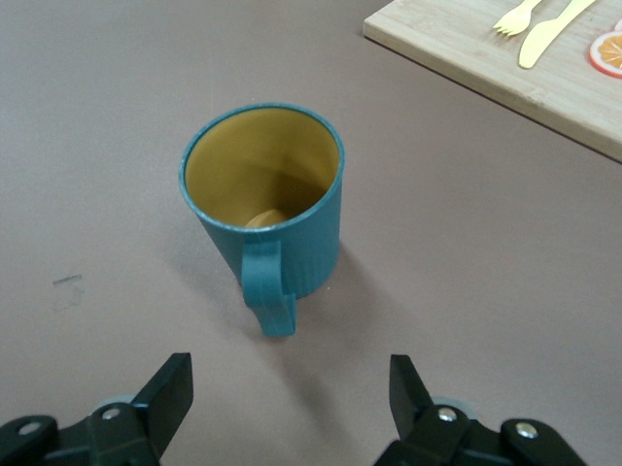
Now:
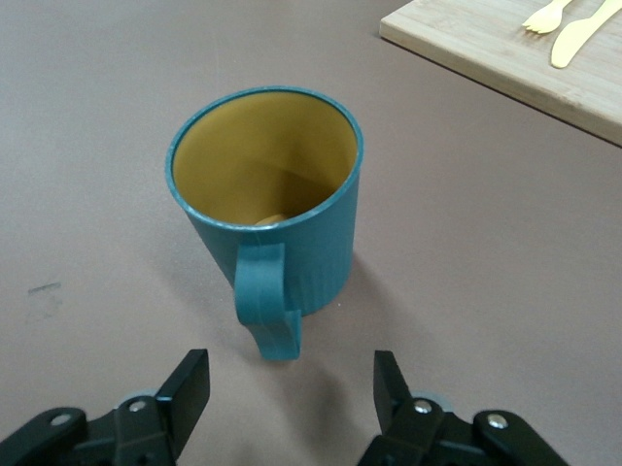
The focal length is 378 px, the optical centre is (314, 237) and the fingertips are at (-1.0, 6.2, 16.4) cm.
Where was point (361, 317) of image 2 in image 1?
[347, 299]
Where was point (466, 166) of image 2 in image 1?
[441, 161]
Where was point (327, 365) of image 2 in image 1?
[319, 339]
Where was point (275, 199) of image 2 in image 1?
[270, 195]
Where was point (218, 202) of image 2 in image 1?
[221, 202]
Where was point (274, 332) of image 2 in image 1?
[274, 313]
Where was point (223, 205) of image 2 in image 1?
[225, 204]
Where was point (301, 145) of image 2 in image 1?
[292, 151]
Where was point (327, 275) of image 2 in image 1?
[316, 264]
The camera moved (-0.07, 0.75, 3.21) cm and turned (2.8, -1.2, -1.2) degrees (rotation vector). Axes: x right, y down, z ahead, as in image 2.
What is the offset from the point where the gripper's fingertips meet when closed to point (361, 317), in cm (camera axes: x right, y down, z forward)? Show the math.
In image 1: (347, 299)
Lens distortion: small
Corrected for the turn = (347, 299) rotated by (-2.8, 1.2, 1.2) degrees = (354, 319)
Parallax in x = 354 - 361 = -7 px, too small to triangulate
Estimated depth ≈ 21.5 cm
Right of the camera = (x - centre x) × depth / focal length = (361 - 314) × 21.5 / 378 = 2.7 cm
Down from the camera = (y - centre y) × depth / focal length = (317 - 237) × 21.5 / 378 = 4.6 cm
From the fingertips = (right, down, depth) - fingertips = (2.7, 4.6, 21.5) - (-1.0, 6.2, 16.4) = (3.7, -1.6, 5.1) cm
Between the fingers? no
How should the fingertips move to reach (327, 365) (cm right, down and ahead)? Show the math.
In image 1: (319, 339)
Lens distortion: small
Corrected for the turn = (319, 339) rotated by (-2.8, 1.2, 1.2) degrees = (325, 359)
Parallax in y = 359 - 365 = -6 px, too small to triangulate
Estimated depth ≈ 20.1 cm
Right of the camera = (x - centre x) × depth / focal length = (327 - 314) × 20.1 / 378 = 0.7 cm
Down from the camera = (y - centre y) × depth / focal length = (365 - 237) × 20.1 / 378 = 6.8 cm
From the fingertips = (right, down, depth) - fingertips = (0.7, 6.8, 20.1) - (-1.0, 6.2, 16.4) = (1.7, 0.6, 3.7) cm
Between the fingers? no
